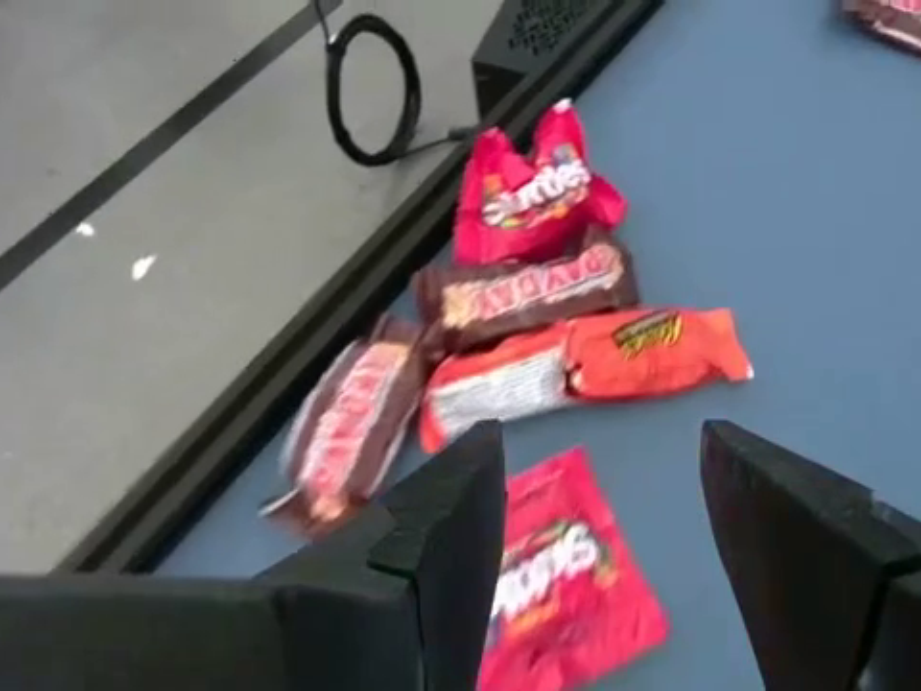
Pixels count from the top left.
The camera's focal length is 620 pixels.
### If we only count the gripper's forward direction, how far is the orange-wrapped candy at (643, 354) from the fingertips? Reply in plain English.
5.2 inches or so.

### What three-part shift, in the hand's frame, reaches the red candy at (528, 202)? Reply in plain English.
About 0.7 inches to the left, 1.0 inches up and 6.8 inches forward.

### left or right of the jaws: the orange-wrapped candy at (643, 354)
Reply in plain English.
Should be right.

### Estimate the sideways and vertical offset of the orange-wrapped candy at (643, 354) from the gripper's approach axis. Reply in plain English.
To line the gripper up with the orange-wrapped candy at (643, 354) in its own frame, it should move 1.0 inches to the right and 1.1 inches down.

